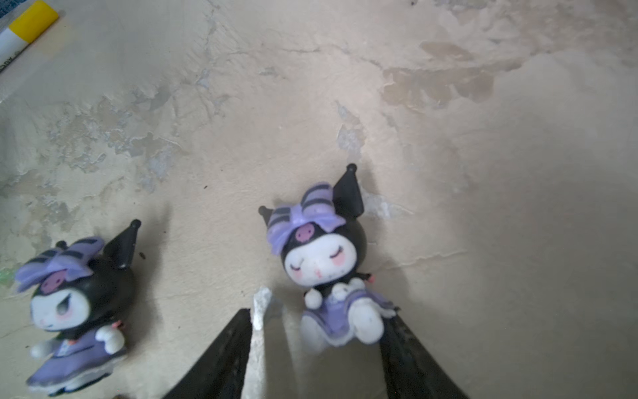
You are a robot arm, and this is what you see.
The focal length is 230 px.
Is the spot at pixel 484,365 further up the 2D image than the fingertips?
no
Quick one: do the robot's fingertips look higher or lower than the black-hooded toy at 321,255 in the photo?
lower
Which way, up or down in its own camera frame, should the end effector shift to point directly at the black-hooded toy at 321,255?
up
